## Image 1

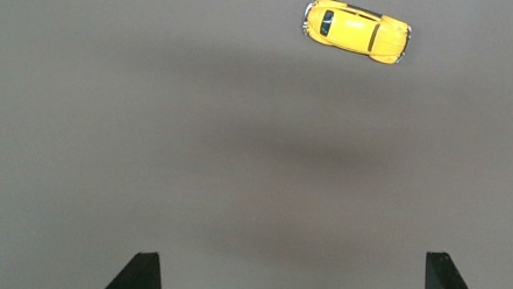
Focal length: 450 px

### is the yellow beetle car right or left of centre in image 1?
Right

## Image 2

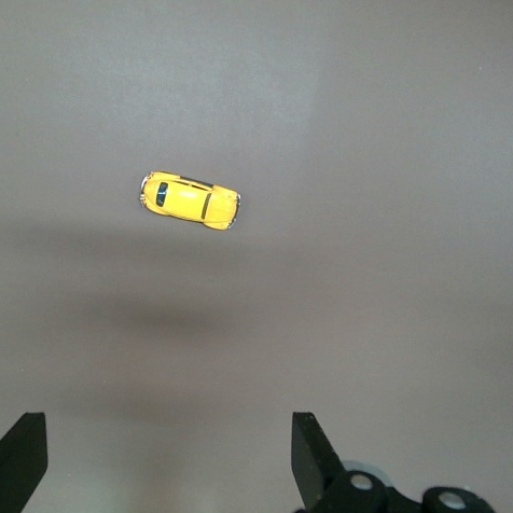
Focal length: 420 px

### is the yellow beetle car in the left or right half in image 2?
Left

